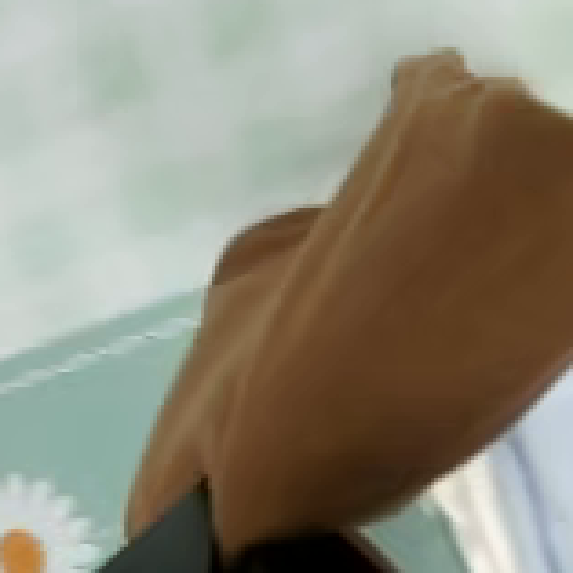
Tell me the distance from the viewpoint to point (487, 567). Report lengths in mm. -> roughly 514 millimetres
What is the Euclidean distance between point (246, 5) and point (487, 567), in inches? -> roughly 14.4 inches
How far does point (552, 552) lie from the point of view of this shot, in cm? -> roughly 50.5 centimetres
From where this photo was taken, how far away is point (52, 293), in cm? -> roughly 54.0 centimetres
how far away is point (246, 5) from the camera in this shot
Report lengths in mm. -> roughly 491 millimetres
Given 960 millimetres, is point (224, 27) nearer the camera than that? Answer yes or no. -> yes
